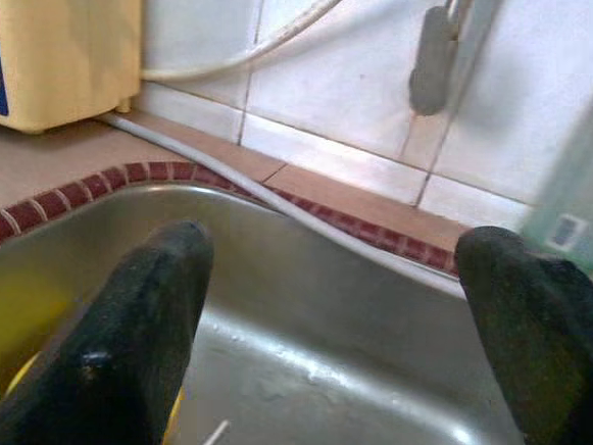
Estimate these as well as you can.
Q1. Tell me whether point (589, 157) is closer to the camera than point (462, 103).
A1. yes

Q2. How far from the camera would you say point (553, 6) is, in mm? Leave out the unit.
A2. 297

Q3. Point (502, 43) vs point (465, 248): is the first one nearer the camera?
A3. no

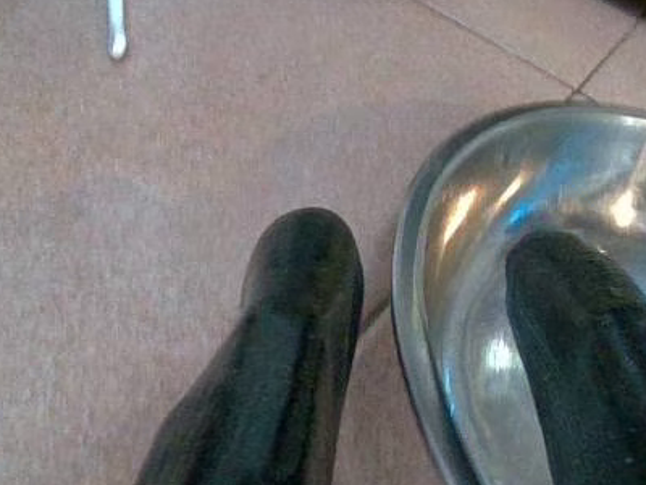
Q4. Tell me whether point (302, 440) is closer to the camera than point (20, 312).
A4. yes

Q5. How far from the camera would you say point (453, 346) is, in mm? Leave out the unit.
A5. 141

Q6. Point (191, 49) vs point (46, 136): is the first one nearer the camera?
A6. no

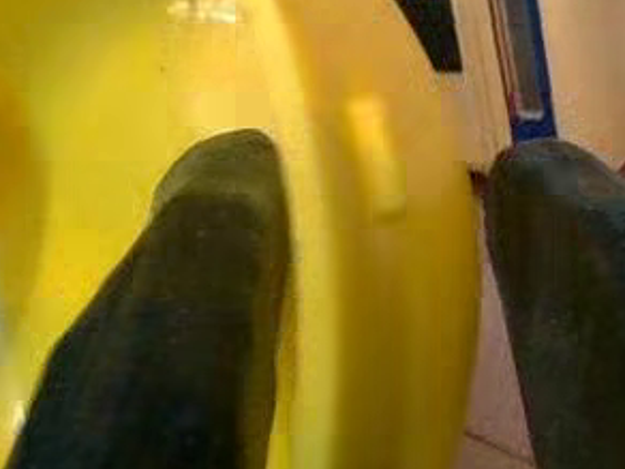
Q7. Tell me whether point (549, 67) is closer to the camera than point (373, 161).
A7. no

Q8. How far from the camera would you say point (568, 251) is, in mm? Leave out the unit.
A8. 80

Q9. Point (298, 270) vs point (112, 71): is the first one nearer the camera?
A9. yes

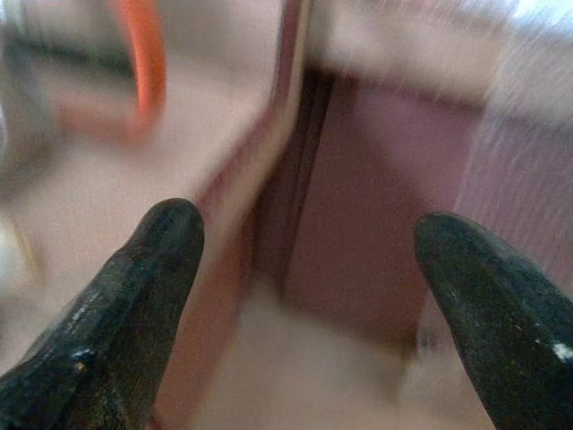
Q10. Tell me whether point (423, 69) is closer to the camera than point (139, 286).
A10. no

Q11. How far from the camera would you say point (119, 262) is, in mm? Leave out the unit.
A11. 71

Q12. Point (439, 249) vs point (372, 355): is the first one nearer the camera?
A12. yes

